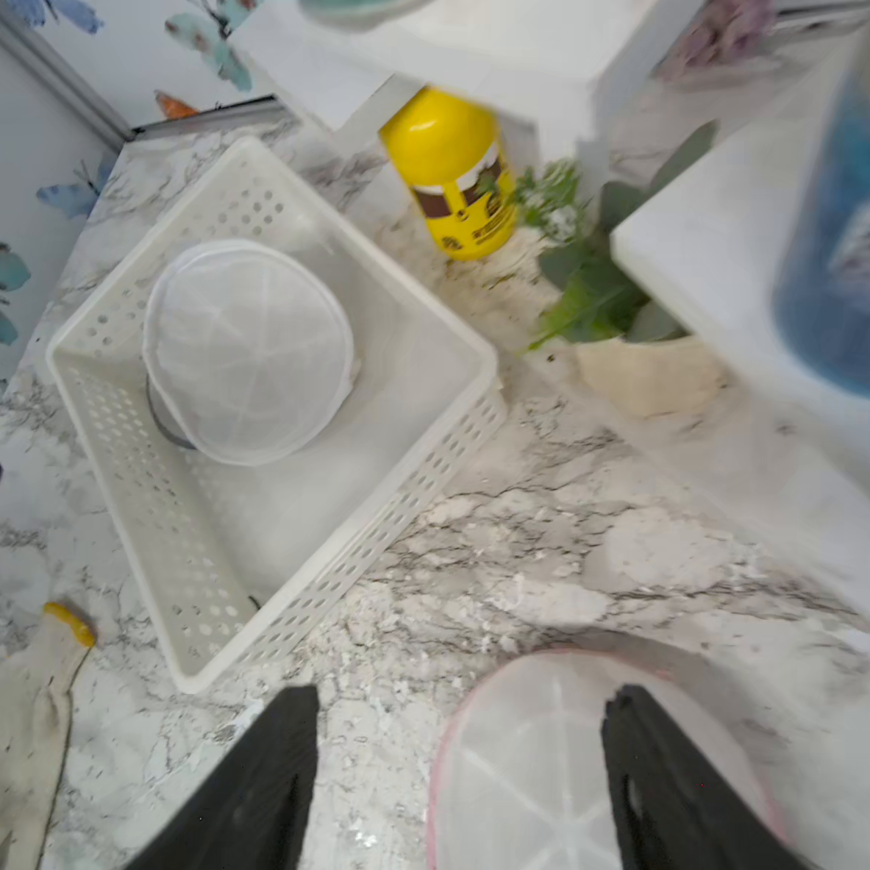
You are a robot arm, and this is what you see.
Q: distance gripper fingertips→the bag at pixel <549, 773>? (Unit: centimeters) Return JSON.
A: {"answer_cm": 14.7}
